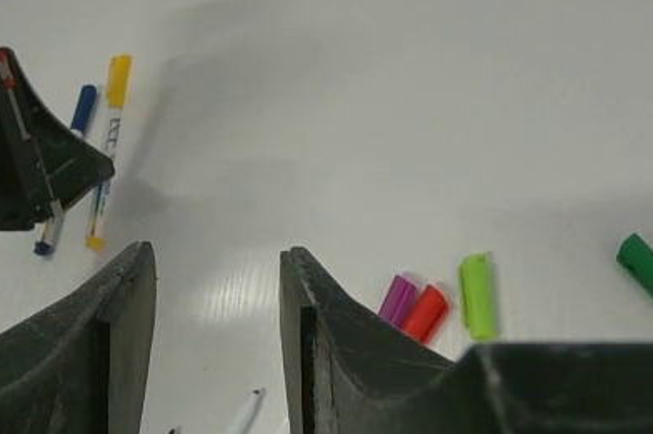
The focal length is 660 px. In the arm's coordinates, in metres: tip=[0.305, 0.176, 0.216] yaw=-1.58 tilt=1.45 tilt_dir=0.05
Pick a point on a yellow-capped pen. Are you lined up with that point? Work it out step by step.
Yellow-capped pen: pixel (120, 64)
Going straight down, the gripper lands at: (419, 426)
Error right in the image ≈ -0.196 m
Error up in the image ≈ 0.290 m
Image right, in the arm's axes = (cos(yaw), sin(yaw)) = (cos(-1.58), sin(-1.58)) = (-0.009, -1.000)
Image up, in the arm's axes = (-sin(yaw), cos(yaw)) = (1.000, -0.009)
Move = error right × image right + error up × image up = -0.196 × (-0.009, -1.000) + 0.290 × (1.000, -0.009) = (0.292, 0.193) m
Goal = tip + move = (0.305, 0.176) + (0.292, 0.193) = (0.597, 0.369) m
Length of the move = √(0.292² + 0.193²) = 0.350 m
Lined up (within 0.02 m)? 0.350 ≥ 0.02, so no
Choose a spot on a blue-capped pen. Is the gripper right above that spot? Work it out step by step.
Blue-capped pen: pixel (47, 243)
Going straight down, the gripper lands at: (419, 426)
Error right in the image ≈ -0.235 m
Error up in the image ≈ 0.138 m
Image right, in the arm's axes = (cos(yaw), sin(yaw)) = (cos(-1.58), sin(-1.58)) = (-0.009, -1.000)
Image up, in the arm's axes = (-sin(yaw), cos(yaw)) = (1.000, -0.009)
Move = error right × image right + error up × image up = -0.235 × (-0.009, -1.000) + 0.138 × (1.000, -0.009) = (0.140, 0.234) m
Goal = tip + move = (0.305, 0.176) + (0.140, 0.234) = (0.445, 0.410) m
Length of the move = √(0.140² + 0.234²) = 0.273 m
Lined up (within 0.02 m)? 0.273 ≥ 0.02, so no
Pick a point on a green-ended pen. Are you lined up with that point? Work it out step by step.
Green-ended pen: pixel (642, 263)
Going straight down, the gripper lands at: (419, 426)
Error right in the image ≈ 0.111 m
Error up in the image ≈ 0.061 m
Image right, in the arm's axes = (cos(yaw), sin(yaw)) = (cos(-1.58), sin(-1.58)) = (-0.009, -1.000)
Image up, in the arm's axes = (-sin(yaw), cos(yaw)) = (1.000, -0.009)
Move = error right × image right + error up × image up = 0.111 × (-0.009, -1.000) + 0.061 × (1.000, -0.009) = (0.060, -0.112) m
Goal = tip + move = (0.305, 0.176) + (0.060, -0.112) = (0.365, 0.064) m
Length of the move = √(0.060² + (-0.112)²) = 0.127 m
Lined up (within 0.02 m)? 0.127 ≥ 0.02, so no
